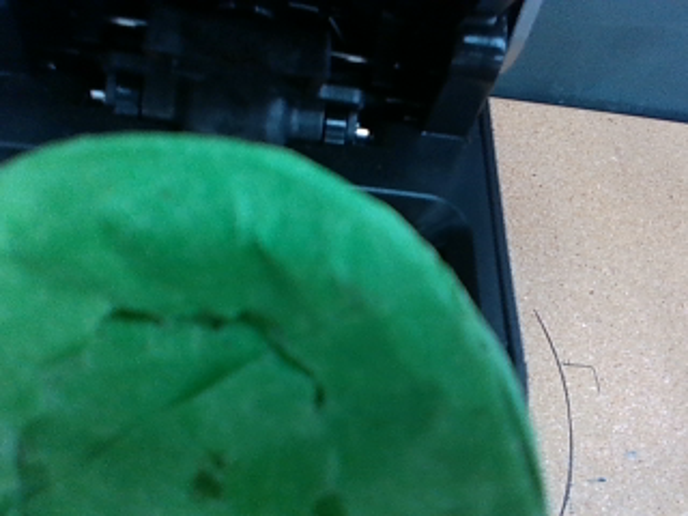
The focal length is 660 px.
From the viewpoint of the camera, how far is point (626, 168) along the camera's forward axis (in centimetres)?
54.2

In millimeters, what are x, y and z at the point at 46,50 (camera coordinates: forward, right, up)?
(136, -63, 42)

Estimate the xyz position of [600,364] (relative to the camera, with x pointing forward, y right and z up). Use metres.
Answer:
(0.448, 0.167, -0.072)

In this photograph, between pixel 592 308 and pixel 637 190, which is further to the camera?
pixel 637 190

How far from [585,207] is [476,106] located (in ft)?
1.318

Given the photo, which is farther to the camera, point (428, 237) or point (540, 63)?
point (540, 63)

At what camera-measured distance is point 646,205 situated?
0.527 m

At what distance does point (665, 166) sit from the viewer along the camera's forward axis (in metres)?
0.552

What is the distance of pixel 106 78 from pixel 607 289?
0.421 m

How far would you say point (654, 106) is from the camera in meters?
0.600

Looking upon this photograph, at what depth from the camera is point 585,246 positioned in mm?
494

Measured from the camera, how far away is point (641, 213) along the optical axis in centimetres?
52.1

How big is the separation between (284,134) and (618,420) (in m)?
0.372

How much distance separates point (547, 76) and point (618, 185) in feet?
0.365

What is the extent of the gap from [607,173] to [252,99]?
0.464 m

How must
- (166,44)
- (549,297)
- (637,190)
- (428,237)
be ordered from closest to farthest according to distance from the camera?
(166,44) → (428,237) → (549,297) → (637,190)

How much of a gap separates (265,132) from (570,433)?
35.4 centimetres

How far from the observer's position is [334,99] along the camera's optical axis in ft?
0.441

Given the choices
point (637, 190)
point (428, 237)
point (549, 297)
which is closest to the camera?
point (428, 237)

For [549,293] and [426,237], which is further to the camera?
[549,293]

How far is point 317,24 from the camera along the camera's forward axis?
0.113m

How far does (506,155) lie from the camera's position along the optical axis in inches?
20.63

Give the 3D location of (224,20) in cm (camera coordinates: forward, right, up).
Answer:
(11.0, -2.2, 3.9)
